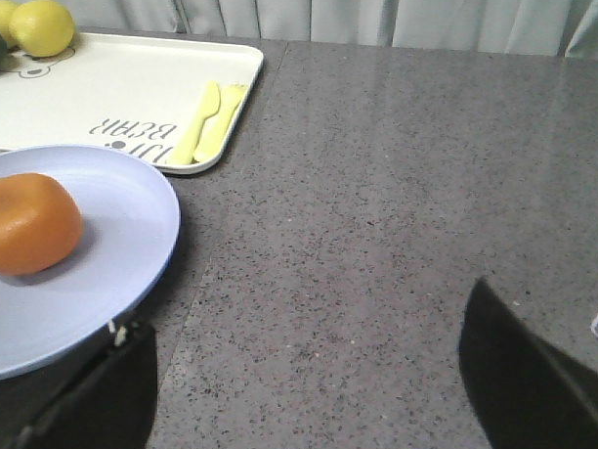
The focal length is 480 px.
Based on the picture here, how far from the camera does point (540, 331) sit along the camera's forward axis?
0.329 metres

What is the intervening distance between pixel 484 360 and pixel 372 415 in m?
0.199

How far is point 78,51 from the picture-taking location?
62.4 cm

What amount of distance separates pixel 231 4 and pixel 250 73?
0.429 ft

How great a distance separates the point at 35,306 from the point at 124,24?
19.80 inches

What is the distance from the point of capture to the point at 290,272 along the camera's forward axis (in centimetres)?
36.2

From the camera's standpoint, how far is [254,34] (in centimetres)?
67.2

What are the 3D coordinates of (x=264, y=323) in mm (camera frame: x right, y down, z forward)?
(-24, 67, 330)

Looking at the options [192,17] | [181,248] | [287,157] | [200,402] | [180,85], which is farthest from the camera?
[192,17]

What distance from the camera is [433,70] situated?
23.80 inches

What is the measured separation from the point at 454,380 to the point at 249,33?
54.5cm

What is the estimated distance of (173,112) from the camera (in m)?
0.521

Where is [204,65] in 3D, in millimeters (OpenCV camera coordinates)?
(-119, -201, 604)

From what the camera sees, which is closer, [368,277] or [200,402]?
[200,402]

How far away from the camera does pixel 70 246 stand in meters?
0.348

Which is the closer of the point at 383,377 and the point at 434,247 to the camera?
the point at 383,377

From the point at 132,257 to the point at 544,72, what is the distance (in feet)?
1.767

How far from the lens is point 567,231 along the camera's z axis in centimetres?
39.8

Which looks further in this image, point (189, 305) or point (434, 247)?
point (434, 247)

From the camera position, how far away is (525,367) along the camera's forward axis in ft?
0.289

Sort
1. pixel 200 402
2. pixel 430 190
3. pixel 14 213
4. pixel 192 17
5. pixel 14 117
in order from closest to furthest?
pixel 200 402
pixel 14 213
pixel 430 190
pixel 14 117
pixel 192 17

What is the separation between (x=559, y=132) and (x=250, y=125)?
32.3 centimetres

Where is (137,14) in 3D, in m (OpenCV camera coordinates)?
(-0.231, -0.300, 0.683)
